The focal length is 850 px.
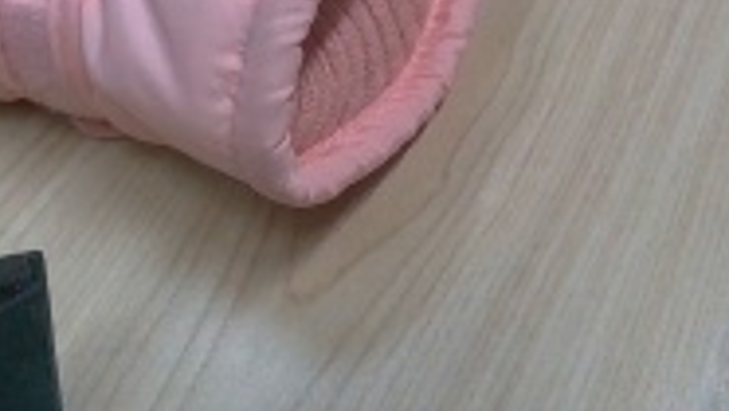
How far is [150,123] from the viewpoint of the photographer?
0.13 metres

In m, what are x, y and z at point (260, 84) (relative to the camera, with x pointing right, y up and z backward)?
(-0.014, 0.016, -0.118)

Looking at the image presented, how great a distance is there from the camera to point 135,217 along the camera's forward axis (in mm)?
150

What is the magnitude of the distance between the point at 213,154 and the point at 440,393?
0.05 meters

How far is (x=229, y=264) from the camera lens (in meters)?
0.14

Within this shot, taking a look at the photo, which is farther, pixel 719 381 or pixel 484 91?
pixel 484 91

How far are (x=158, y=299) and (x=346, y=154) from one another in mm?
38

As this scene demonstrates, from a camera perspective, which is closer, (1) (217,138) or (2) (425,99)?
(1) (217,138)

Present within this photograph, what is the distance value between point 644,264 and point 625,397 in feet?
0.08

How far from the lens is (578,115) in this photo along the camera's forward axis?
15.7 cm

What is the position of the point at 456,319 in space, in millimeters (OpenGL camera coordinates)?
(14, -18, -131)

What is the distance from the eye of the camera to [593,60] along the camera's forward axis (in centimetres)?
16.6

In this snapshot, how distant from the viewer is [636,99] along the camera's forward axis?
158 millimetres

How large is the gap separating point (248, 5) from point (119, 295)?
53mm

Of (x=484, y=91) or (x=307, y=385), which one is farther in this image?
(x=484, y=91)

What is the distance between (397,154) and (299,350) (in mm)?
43

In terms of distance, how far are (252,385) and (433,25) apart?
71 millimetres

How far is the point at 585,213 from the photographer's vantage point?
14.2 centimetres

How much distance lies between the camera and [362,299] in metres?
0.14

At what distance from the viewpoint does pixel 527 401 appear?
0.396 feet

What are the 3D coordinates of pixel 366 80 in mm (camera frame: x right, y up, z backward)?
(0, 21, -147)
